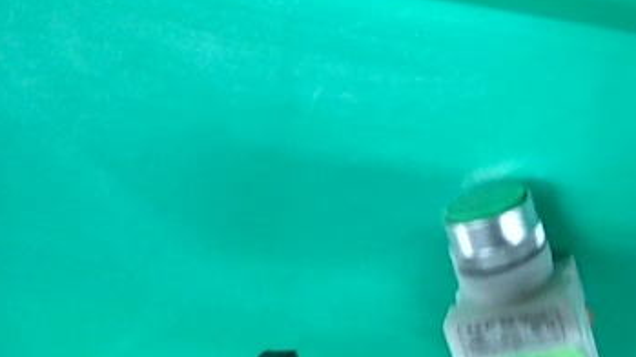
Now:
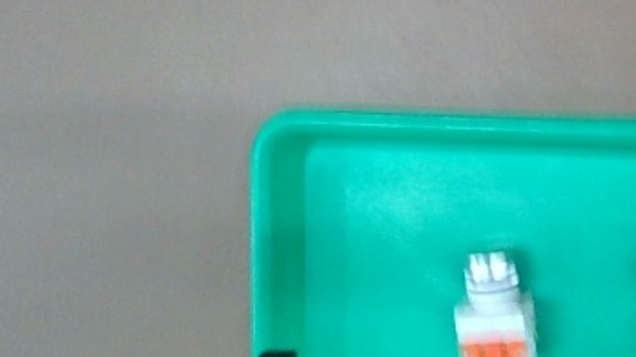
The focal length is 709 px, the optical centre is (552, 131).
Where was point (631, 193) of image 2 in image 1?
[420, 62]
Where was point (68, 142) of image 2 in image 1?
out of view
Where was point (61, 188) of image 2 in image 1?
out of view
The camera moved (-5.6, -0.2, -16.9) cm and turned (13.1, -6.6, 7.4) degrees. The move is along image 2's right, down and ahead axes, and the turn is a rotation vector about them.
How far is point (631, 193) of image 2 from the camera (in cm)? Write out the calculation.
Match in image 1: (420, 62)
Lens distortion: small
Corrected for the turn = (420, 62) rotated by (-13.1, 6.6, -7.4) degrees = (505, 237)
Shift in x = 505 − 631 = -126 px
Pixels from centre = 505 − 552 = -47 px
Depth = (focal length × move right − pixels from centre × move ahead) / shift = (709 × (-5.6) − (-47) × (-16.9)) / (-126) = (-3970.4 − 794.3) / (-126) = -4764.7 / (-126) = 37.8 cm
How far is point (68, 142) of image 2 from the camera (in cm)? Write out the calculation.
Match in image 1: out of view, so can't triangulate
Depth ≈ 42.9 cm
